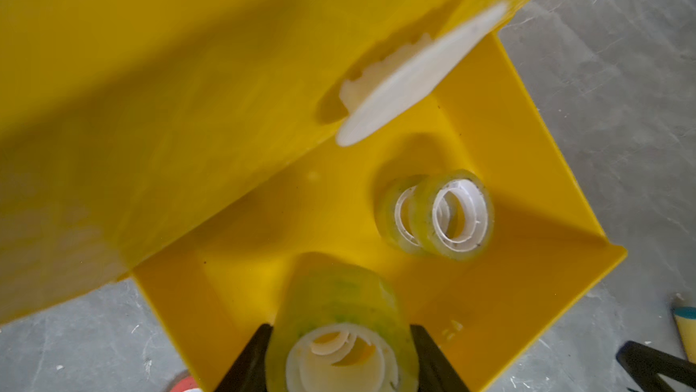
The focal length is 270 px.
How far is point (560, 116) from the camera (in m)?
0.31
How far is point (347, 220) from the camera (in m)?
0.18
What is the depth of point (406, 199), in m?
0.16
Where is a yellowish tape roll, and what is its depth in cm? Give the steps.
Location: (442, 238)
Opposite edges: (409, 226), (492, 208)
Span in the image = sqrt((492 - 409)**2 + (226 - 208)**2) = 85 px
True span ~ 5.0 cm
Distance from the camera = focal length * true span / span in the image = 270 * 5.0 / 85 = 15.9 cm
